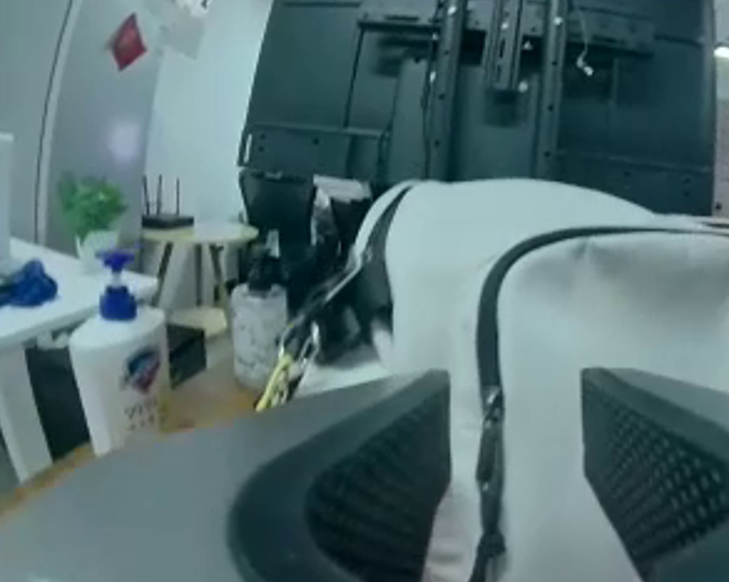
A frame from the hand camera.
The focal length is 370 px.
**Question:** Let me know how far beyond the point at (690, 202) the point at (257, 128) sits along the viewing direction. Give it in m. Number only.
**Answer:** 0.349

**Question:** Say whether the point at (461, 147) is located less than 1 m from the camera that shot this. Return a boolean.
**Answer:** true

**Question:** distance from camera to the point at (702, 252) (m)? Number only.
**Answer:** 0.168

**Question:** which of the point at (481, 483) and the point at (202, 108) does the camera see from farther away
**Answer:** point at (202, 108)

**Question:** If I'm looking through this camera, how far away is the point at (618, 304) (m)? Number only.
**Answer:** 0.173

